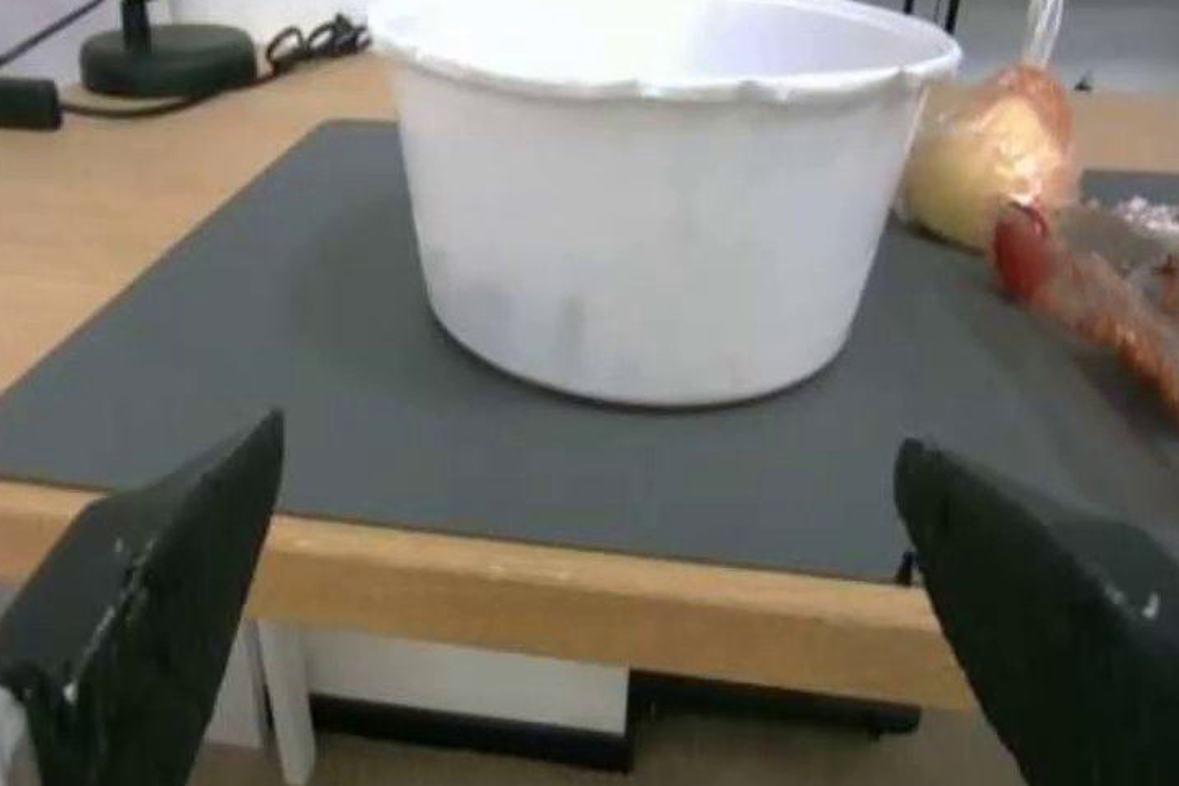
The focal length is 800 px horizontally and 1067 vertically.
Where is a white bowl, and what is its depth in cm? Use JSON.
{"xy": [654, 162], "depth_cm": 25.2}
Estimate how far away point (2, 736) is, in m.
0.072
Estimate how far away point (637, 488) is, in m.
0.266
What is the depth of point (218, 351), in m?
0.334
